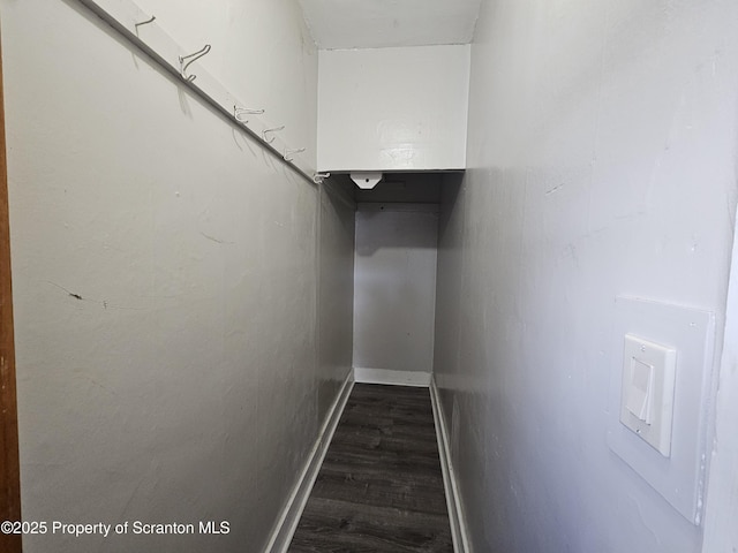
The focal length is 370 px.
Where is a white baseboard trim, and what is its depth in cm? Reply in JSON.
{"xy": [391, 377], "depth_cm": 352.9}
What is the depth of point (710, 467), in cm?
76.6
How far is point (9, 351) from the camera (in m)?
0.882
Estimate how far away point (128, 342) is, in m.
1.050
